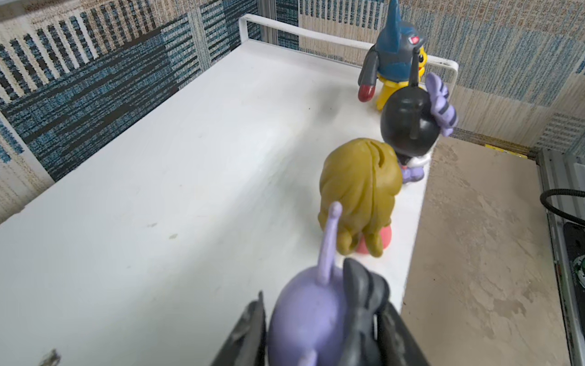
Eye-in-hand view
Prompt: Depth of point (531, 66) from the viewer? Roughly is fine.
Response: 57 cm

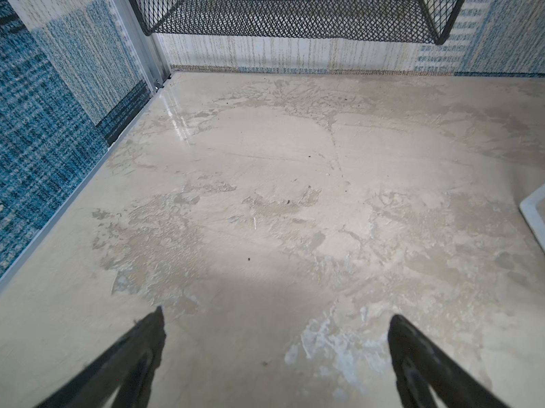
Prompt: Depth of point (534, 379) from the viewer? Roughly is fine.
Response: 13 cm

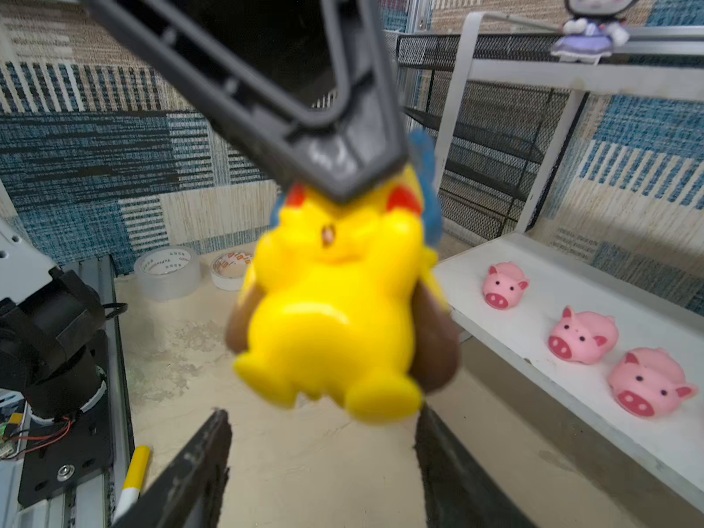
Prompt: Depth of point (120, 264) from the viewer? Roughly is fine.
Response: 57 cm

